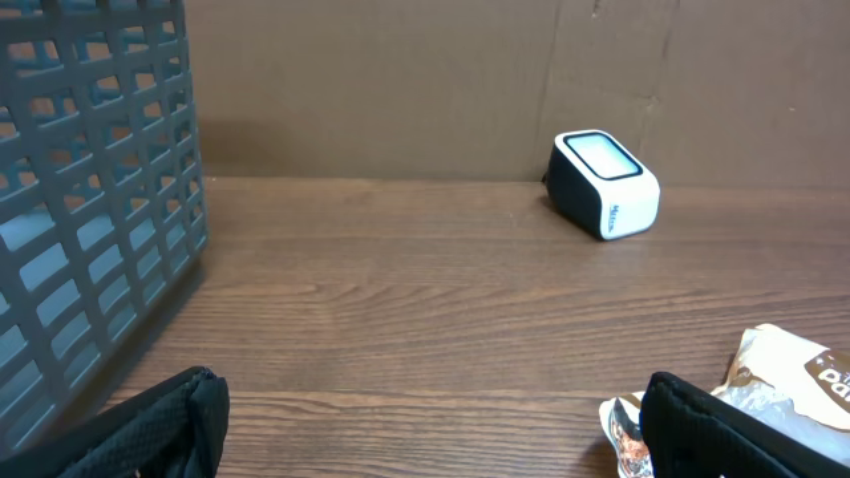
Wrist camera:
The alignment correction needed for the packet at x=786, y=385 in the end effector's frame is 222 mm right and 124 mm down.
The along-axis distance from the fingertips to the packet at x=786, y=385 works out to 126 mm.
